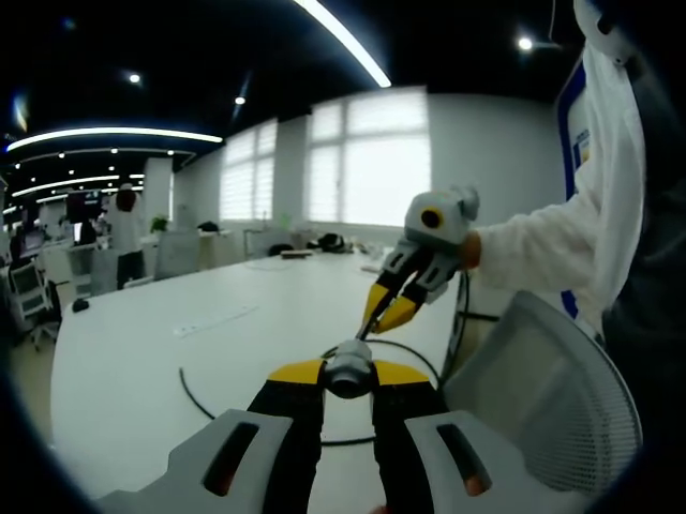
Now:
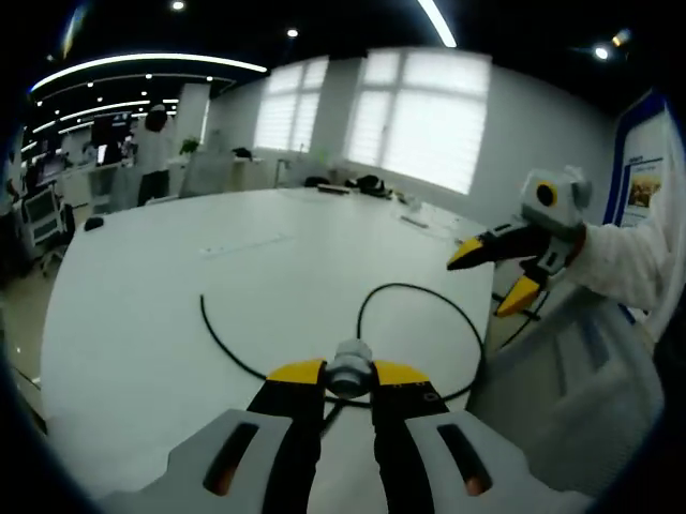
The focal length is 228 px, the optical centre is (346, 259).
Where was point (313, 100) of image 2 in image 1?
[269, 165]
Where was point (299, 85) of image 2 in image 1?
[254, 151]
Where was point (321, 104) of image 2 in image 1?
[276, 168]
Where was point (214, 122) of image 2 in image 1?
[180, 197]
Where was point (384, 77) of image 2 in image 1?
[330, 131]
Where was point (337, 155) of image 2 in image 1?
[298, 217]
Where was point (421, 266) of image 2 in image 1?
hidden
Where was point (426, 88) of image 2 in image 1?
[370, 133]
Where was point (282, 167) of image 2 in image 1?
[249, 237]
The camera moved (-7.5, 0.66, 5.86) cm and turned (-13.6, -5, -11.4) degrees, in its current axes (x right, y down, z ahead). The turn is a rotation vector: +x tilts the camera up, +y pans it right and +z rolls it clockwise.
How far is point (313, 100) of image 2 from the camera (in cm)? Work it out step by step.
Match in image 1: (269, 165)
Lens distortion: too large to triangulate
Depth by eye ≈ 271.8 cm
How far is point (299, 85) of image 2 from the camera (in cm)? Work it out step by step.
Match in image 1: (254, 151)
Lens distortion: too large to triangulate
Depth by eye ≈ 274.7 cm
